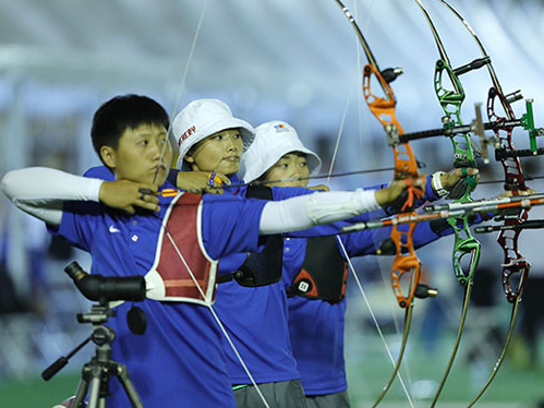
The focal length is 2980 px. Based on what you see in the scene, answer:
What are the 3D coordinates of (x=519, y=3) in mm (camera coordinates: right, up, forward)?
(4864, 3932, 58394)

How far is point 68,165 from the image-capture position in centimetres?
3236

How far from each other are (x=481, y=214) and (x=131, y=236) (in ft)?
4.73

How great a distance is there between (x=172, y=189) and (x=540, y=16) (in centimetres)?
4398

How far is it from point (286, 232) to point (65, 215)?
71 centimetres

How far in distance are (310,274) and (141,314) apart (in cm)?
288

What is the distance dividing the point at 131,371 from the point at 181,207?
45 centimetres

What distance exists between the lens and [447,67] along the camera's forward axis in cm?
865

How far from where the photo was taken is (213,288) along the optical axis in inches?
316

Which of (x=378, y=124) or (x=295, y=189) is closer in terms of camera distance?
(x=295, y=189)

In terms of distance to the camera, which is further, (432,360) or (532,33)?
(532,33)

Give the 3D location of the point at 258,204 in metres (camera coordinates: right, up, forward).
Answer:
(-0.03, 0.00, 7.66)

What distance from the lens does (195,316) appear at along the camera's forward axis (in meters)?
8.02

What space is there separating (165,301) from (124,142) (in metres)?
0.72

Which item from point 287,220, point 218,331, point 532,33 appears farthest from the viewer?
point 532,33

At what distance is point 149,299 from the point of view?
312 inches

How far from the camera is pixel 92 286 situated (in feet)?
24.0

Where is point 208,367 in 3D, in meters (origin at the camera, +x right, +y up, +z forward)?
(-0.17, -0.44, 8.00)

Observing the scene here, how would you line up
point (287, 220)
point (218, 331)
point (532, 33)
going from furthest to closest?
point (532, 33) → point (218, 331) → point (287, 220)

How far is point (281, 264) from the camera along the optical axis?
31.4ft

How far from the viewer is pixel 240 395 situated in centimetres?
923

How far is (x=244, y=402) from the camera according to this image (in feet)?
30.2

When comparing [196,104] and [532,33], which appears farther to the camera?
[532,33]
